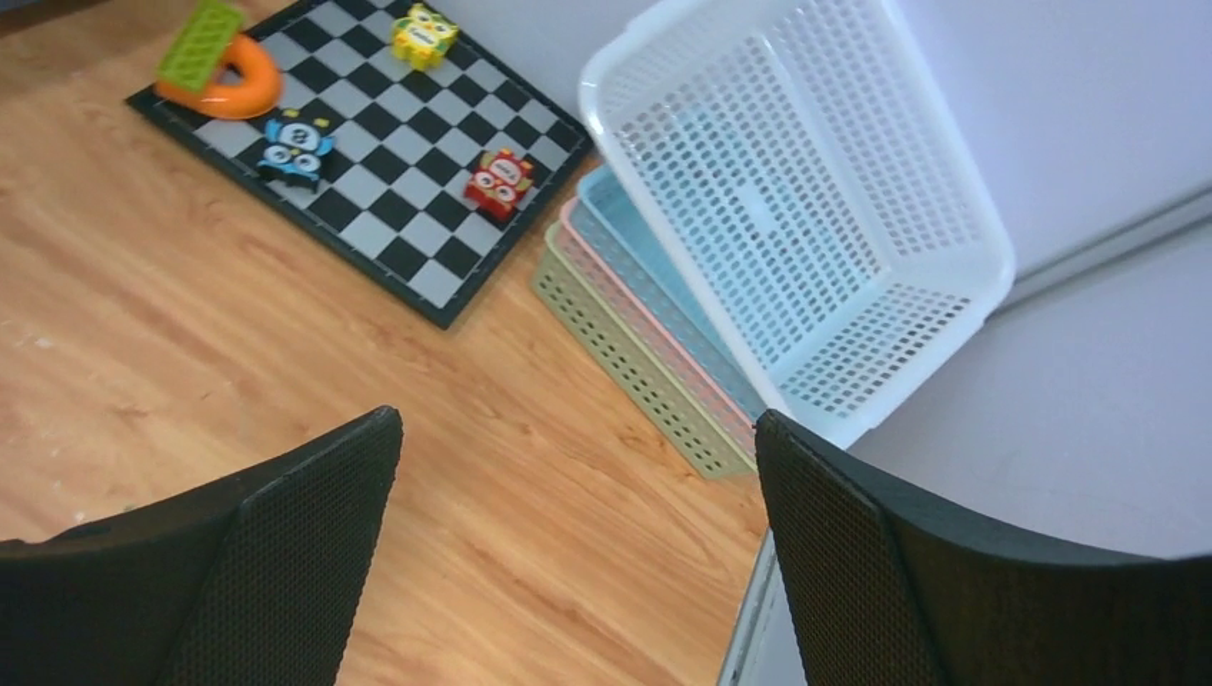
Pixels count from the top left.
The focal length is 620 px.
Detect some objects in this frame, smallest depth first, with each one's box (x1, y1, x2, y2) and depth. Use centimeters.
1. green block: [157, 0, 244, 93], 50.3 cm
2. light blue plastic basket: [572, 166, 766, 420], 50.3 cm
3. blue toy figure: [257, 110, 334, 193], 52.0 cm
4. orange ring: [154, 34, 283, 120], 53.3 cm
5. white plastic basket: [580, 0, 1013, 447], 56.1 cm
6. black and white checkerboard: [129, 0, 592, 327], 56.1 cm
7. green plastic basket: [532, 222, 755, 479], 57.5 cm
8. red toy figure: [465, 149, 533, 222], 60.4 cm

